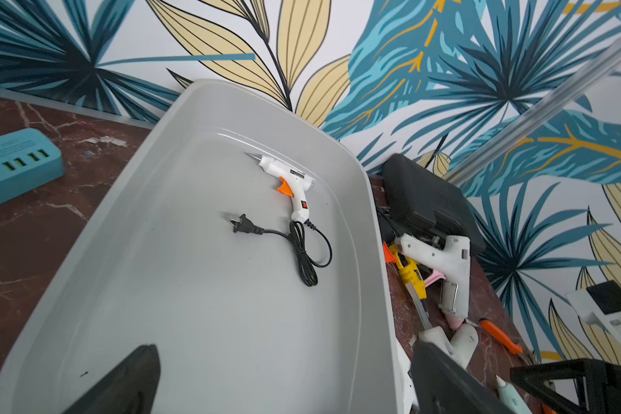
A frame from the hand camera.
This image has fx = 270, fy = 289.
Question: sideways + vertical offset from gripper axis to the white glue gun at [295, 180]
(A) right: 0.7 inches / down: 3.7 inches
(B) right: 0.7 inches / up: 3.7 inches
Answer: (A) right: 0.7 inches / down: 3.7 inches

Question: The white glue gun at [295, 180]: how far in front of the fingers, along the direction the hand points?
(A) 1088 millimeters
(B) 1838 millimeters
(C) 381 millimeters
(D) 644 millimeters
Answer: (C) 381 millimeters

